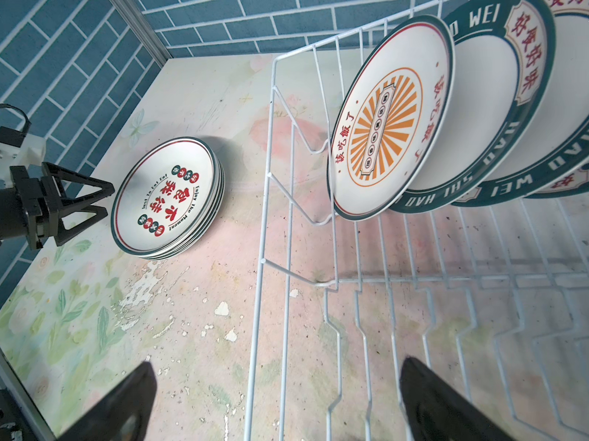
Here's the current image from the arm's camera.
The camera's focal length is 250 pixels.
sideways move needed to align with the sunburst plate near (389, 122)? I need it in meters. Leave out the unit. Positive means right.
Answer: 0.118
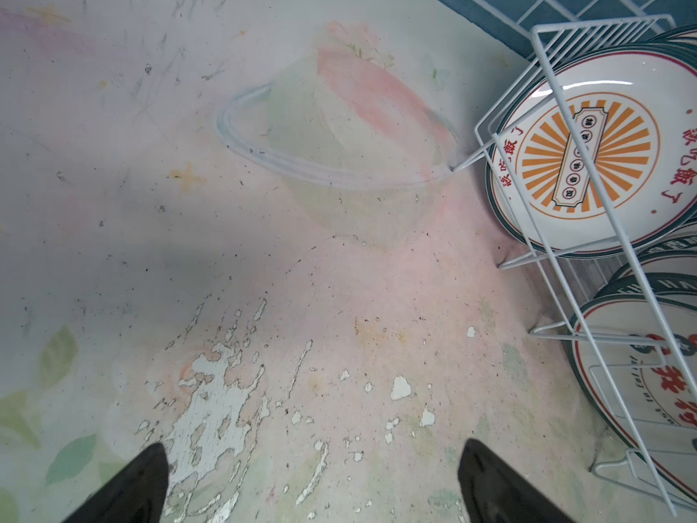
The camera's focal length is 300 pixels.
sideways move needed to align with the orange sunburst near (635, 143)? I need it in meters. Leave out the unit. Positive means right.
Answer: 0.296
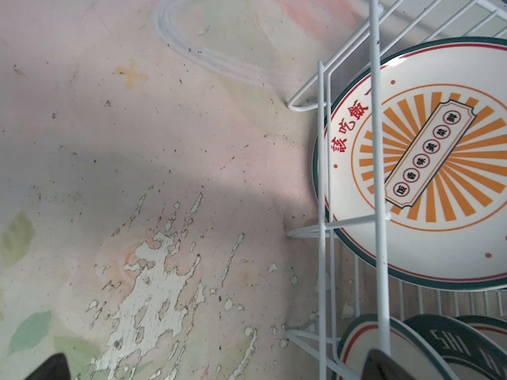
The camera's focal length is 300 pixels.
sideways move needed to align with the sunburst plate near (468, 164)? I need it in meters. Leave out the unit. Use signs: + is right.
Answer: 0.197
